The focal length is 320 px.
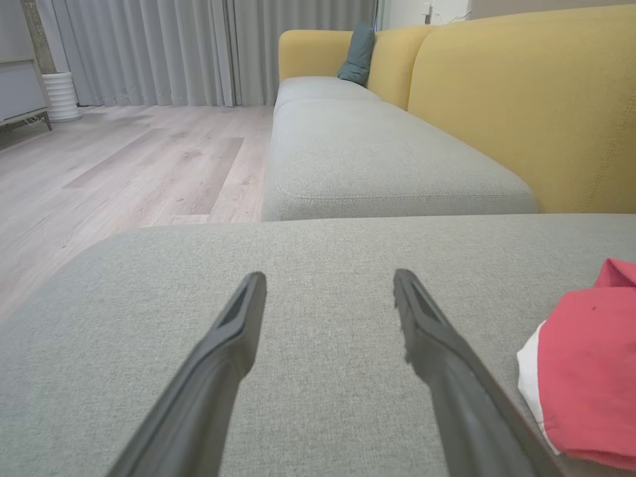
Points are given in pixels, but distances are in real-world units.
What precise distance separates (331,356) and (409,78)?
5.314 ft

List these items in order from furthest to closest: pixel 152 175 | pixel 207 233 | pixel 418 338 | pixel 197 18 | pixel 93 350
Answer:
pixel 197 18 → pixel 152 175 → pixel 207 233 → pixel 93 350 → pixel 418 338

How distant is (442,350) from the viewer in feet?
0.236

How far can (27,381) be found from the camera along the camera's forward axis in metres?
0.223

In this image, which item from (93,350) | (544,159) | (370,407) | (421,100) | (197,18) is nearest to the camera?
(370,407)

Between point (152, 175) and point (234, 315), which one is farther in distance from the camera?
point (152, 175)

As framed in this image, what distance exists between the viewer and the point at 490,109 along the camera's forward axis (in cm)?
88.2

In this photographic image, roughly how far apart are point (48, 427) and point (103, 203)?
140.7 centimetres

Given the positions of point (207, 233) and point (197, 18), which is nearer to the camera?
point (207, 233)

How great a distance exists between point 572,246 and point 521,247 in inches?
2.52

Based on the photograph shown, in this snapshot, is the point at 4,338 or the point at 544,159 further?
the point at 544,159

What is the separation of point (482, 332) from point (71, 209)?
155.1 cm

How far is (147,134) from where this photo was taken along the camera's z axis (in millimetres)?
2385

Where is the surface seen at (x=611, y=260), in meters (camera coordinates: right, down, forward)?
(0.246, 0.018, 0.255)

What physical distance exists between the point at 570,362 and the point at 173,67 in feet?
13.002

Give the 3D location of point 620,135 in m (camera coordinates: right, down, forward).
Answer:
(0.532, -0.182, 0.539)

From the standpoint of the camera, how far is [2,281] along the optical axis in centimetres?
90.6

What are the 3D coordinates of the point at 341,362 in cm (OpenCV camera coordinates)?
(1.7, 8.8, 22.7)

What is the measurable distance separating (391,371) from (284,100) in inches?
64.33

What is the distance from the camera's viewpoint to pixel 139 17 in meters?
3.110

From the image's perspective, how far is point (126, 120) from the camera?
9.228 feet

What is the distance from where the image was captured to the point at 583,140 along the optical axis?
0.591 metres

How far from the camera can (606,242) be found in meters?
0.372
